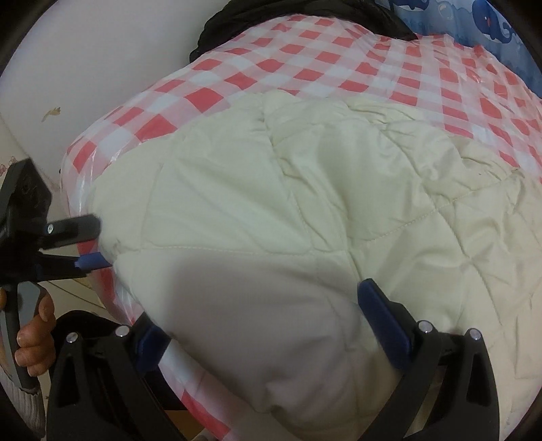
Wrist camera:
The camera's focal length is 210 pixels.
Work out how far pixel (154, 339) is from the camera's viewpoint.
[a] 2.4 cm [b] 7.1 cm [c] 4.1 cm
b
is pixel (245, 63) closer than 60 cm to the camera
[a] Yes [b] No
a
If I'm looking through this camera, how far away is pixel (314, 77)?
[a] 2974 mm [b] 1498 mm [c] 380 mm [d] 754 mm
c
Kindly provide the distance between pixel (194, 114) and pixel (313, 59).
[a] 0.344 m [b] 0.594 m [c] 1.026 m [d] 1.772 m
a
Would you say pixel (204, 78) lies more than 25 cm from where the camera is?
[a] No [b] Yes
b
